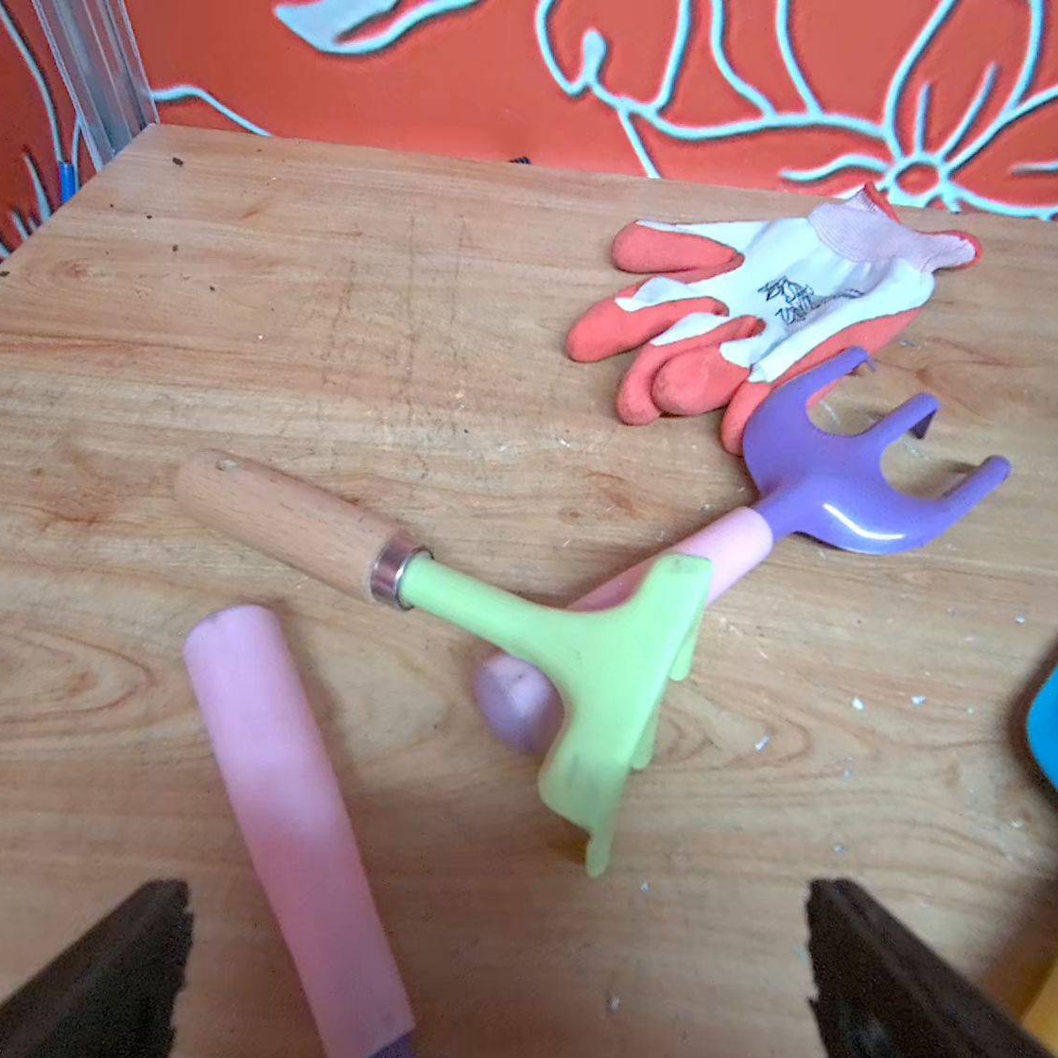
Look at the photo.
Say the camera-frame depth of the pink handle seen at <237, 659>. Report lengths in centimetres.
Depth: 15.8 centimetres.
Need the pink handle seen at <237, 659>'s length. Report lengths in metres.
0.098 metres.
